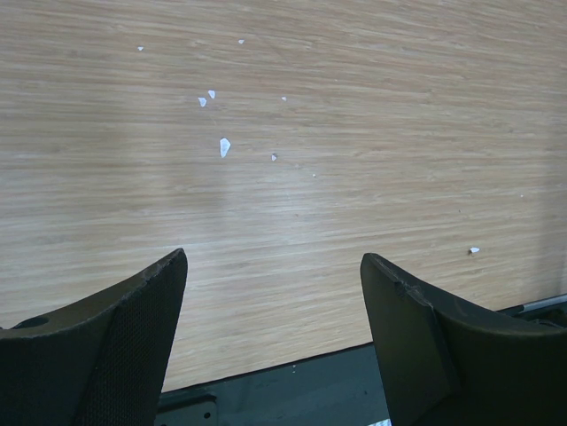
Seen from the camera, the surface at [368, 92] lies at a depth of thirty-five centimetres.
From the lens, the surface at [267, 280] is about thirty-four centimetres away.
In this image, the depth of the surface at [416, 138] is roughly thirty-eight centimetres.
